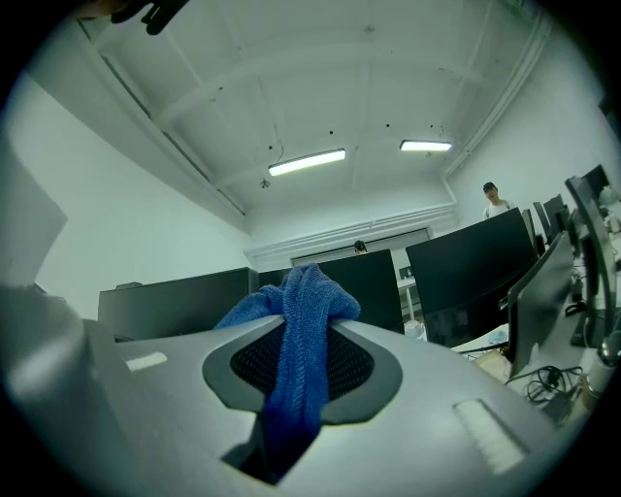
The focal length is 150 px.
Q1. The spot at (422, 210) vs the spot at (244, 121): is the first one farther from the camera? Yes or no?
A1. Yes.

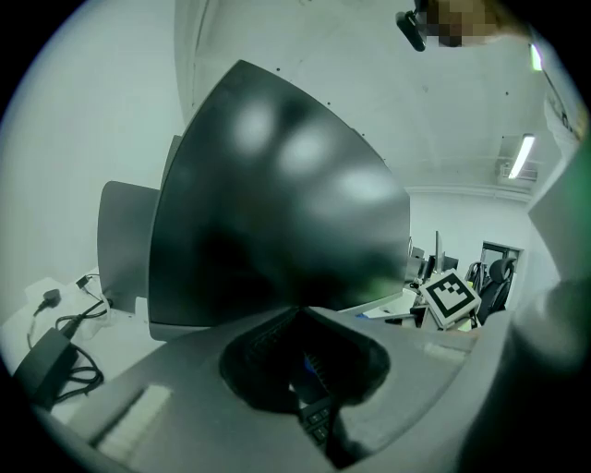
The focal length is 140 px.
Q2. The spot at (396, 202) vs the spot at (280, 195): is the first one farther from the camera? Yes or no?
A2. Yes.

